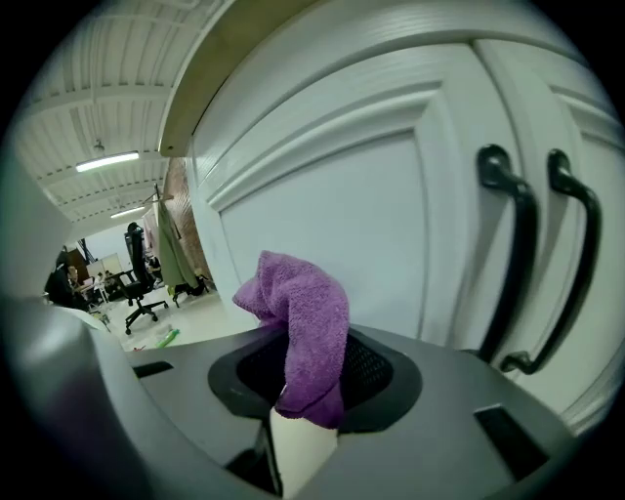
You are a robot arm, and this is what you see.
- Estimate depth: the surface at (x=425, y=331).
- around 2.5 inches
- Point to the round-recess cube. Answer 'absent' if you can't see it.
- absent
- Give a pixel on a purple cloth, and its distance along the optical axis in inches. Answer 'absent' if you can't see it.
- (x=304, y=322), 2.9 inches
